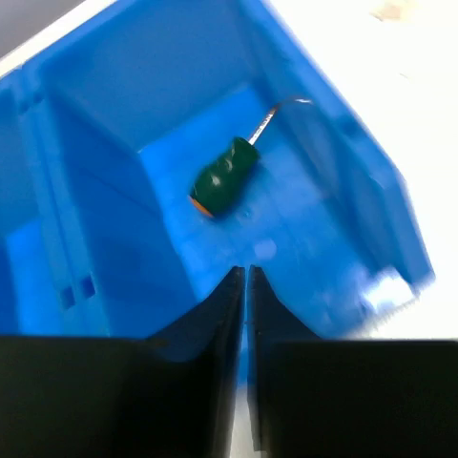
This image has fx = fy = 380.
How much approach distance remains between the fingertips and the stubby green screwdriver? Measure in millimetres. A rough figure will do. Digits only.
110
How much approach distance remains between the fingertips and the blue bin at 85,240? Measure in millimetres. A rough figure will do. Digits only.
30
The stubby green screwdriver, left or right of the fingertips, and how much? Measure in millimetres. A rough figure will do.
left by 23
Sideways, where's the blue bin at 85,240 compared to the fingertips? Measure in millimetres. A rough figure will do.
left by 80
